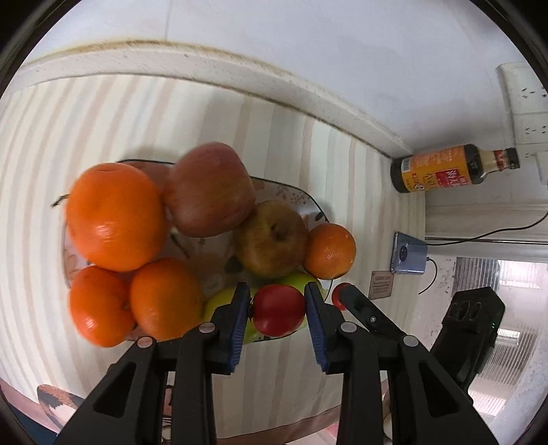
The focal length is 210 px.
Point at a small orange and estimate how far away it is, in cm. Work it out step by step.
Pixel: (329, 251)
Edge pixels: (324, 279), (336, 224)
Apparent size = sqrt((336 - 324)^2 + (279 - 224)^2) = 56 px
Real size ≈ 5.2 cm
Depth = focal length * real size / apparent size = 210 * 5.2 / 56 = 19.5 cm
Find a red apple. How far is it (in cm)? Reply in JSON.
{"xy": [208, 188], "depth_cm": 11.8}
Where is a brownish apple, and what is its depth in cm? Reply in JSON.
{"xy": [271, 239], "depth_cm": 15.7}
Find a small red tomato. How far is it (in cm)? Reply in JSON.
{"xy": [279, 309], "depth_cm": 10.3}
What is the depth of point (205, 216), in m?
0.124
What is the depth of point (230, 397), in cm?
20.2
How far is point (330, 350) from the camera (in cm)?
6.5
